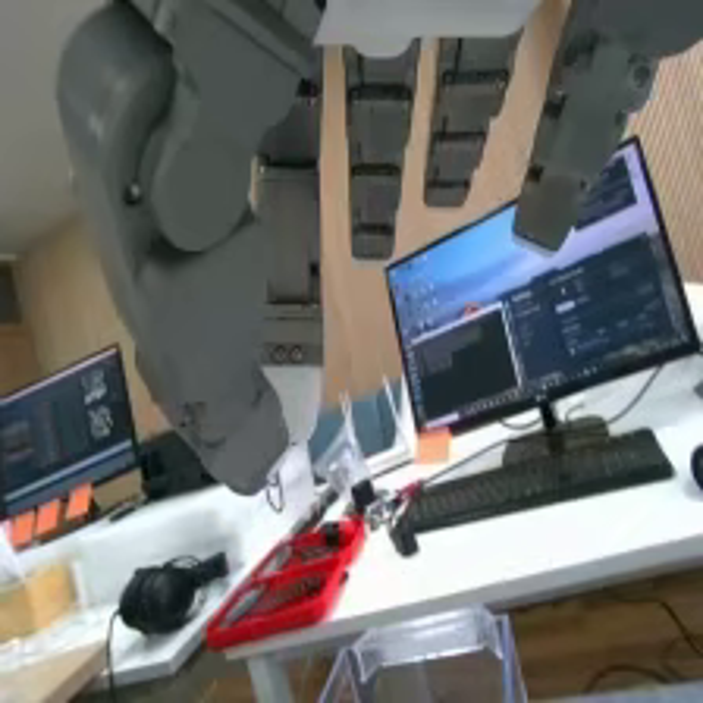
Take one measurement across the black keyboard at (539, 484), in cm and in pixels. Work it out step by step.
True span ≈ 42.2 cm
Edge pixels: (394, 527), (662, 449)
Span in the image = sqrt((662 - 394)^2 + (527 - 449)^2) = 279 px
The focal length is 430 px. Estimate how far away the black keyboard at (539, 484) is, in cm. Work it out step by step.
Depth = focal length * true span / span in the image = 430 * 42.2 / 279 = 65.0 cm
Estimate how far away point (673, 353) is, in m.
0.764
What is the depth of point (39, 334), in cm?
367.5
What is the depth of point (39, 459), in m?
1.431
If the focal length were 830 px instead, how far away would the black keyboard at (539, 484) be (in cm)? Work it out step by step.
Depth = focal length * true span / span in the image = 830 * 42.2 / 279 = 125.5 cm
